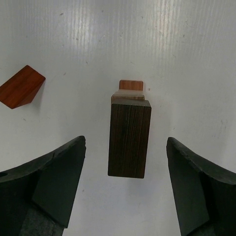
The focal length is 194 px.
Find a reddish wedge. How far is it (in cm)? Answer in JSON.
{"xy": [19, 87], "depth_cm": 23.4}
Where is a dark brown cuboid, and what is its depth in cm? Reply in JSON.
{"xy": [129, 139], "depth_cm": 14.8}
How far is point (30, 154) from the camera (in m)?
0.285
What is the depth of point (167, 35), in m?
0.238
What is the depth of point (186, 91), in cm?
25.5
